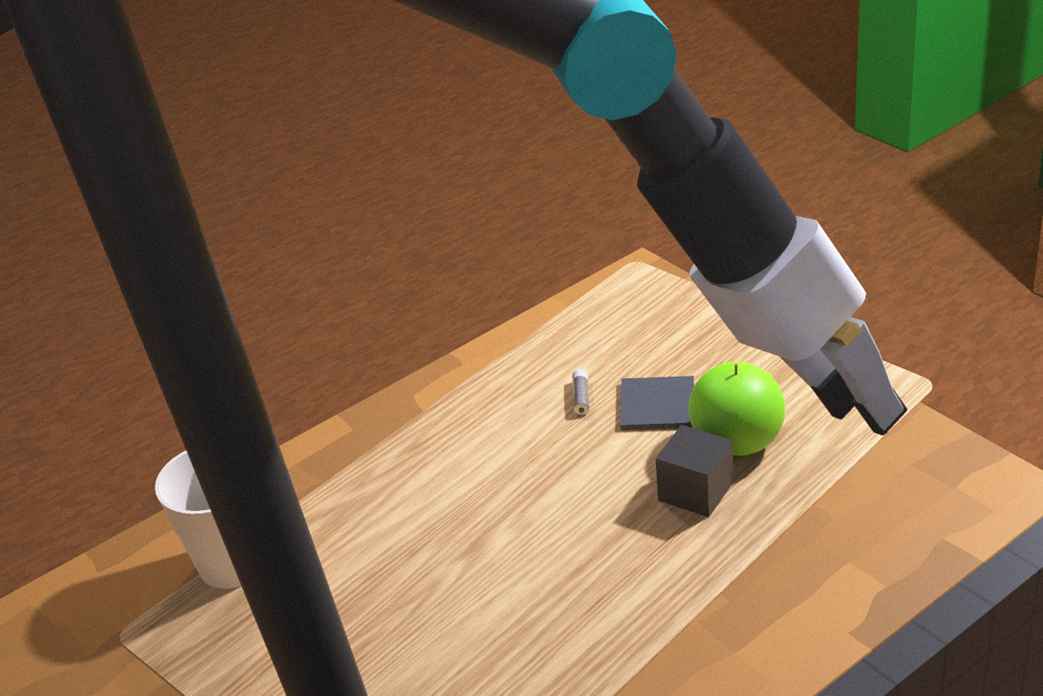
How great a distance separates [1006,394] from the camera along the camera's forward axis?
237.6 cm

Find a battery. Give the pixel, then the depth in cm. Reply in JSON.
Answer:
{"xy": [580, 392], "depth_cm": 133.9}

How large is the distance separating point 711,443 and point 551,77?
2.311m

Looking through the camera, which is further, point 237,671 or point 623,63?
point 237,671

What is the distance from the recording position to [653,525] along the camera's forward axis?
1.214m

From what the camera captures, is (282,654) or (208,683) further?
(208,683)

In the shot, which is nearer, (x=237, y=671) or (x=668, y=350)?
(x=237, y=671)

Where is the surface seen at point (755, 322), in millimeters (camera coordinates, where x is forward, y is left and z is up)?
(762, -120, 13)

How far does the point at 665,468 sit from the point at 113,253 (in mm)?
660

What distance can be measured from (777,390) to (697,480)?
4.39 inches

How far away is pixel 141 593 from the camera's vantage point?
1.212 m

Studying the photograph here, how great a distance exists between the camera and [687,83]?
332.8 centimetres

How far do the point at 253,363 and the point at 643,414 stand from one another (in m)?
1.454

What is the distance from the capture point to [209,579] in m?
1.203

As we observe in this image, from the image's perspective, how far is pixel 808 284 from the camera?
0.746 m

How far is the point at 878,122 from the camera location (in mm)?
3021

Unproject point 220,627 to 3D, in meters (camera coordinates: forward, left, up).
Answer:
(1.172, 0.237, -0.220)

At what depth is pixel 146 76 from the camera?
604 millimetres
